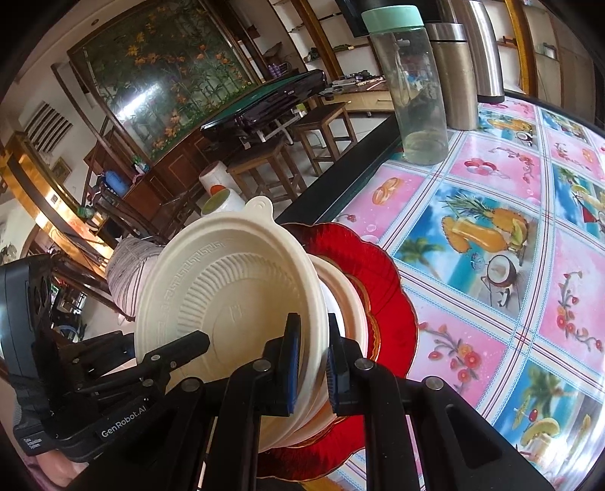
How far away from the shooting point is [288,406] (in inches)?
2.56

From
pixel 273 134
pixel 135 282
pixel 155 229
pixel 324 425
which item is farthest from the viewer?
pixel 273 134

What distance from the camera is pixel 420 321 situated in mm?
161

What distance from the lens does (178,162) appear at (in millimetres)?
2226

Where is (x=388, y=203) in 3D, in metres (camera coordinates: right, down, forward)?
(0.088, -0.063, 0.244)

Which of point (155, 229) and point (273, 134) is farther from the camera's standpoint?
point (273, 134)

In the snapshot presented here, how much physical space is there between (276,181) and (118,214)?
49.84 inches

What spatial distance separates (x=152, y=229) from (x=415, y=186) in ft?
4.923

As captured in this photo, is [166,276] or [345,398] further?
[166,276]

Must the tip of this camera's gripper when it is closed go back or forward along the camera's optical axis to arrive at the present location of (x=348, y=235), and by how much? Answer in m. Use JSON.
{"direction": "forward", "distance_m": 0.048}

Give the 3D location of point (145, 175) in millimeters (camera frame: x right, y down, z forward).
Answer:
(-1786, -928, 1966)

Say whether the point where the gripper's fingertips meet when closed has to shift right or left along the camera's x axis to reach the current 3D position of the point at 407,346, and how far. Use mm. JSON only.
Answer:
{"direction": "right", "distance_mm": 54}

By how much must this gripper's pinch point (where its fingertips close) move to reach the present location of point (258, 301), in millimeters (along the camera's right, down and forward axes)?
(-35, -8, 26)

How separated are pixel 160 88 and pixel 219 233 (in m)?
3.070

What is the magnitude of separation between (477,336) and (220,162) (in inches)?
88.15

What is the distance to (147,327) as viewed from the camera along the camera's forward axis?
5.41 inches

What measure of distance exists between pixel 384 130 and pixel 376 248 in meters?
0.303

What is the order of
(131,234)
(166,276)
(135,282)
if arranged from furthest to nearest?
(131,234)
(135,282)
(166,276)

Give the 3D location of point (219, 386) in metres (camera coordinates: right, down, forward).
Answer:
(-0.032, 0.046, 0.072)

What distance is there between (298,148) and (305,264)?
2.384 meters

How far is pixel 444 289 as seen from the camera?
16.7 cm

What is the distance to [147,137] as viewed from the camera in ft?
6.340

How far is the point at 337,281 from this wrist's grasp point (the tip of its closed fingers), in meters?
0.032

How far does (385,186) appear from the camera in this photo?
0.262 meters

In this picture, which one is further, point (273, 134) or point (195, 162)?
point (195, 162)

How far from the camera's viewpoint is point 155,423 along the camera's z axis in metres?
0.048

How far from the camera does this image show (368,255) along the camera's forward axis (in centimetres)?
16.3
